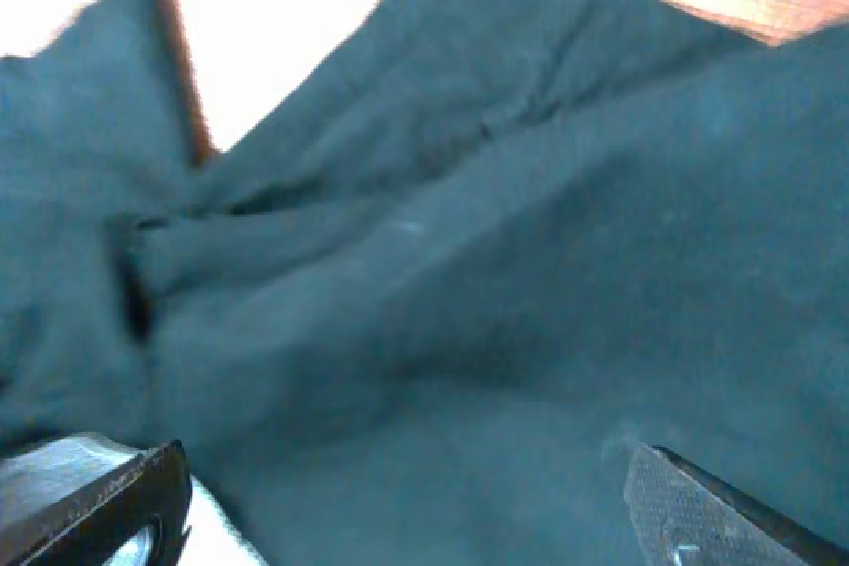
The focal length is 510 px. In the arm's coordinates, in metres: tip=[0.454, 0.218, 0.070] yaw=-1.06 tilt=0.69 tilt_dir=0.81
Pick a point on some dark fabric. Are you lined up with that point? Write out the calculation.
Dark fabric: pixel (547, 249)
Where the gripper would land if lowered vertically: (479, 438)
Offset right in the image ~ 0.026 m
Offset up in the image ~ 0.065 m
Image right, in the arm's axes = (cos(yaw), sin(yaw)) = (cos(-1.06), sin(-1.06)) = (0.489, -0.872)
Image up, in the arm's axes = (-sin(yaw), cos(yaw)) = (0.872, 0.489)
Move = offset right * image right + offset up * image up = 0.026 * (0.489, -0.872) + 0.065 * (0.872, 0.489) = (0.069, 0.009) m
New position = tip + move = (0.454, 0.218) + (0.069, 0.009) = (0.523, 0.227) m
Length of the move = sqrt(0.069**2 + 0.009**2) = 0.070 m
Lined up (within 0.02 m)? 0.070 >= 0.02, so no
